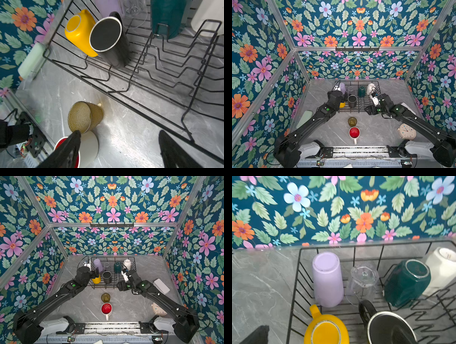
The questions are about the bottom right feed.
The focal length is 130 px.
how much further does the gripper need to advance to be level with the black mug at (x=381, y=332)
(Unit: meters) Just the number.
0.078
Give the straight-line distance between the yellow mug at (x=326, y=342) and the tool tip. (Unit: meters) Just the number.
0.134
What left-right shift would put the TCP in line with the black mug at (x=381, y=332)? (Unit: meters) Just the number. Positive means right.
+0.090
